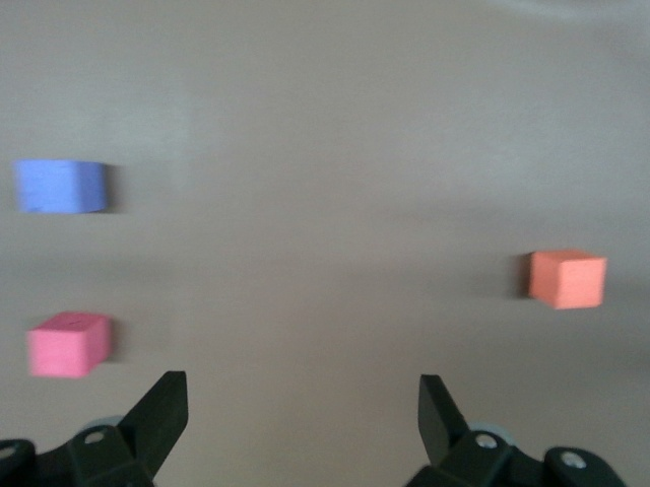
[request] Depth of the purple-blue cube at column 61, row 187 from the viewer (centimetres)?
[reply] 43.3 cm
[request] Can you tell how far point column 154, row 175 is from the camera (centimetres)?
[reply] 49.3 cm
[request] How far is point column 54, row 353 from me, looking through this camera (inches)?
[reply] 18.5 in
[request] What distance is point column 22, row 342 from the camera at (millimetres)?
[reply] 524 mm
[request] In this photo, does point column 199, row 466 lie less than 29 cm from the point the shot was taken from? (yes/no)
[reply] no
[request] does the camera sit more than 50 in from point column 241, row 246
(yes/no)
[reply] no
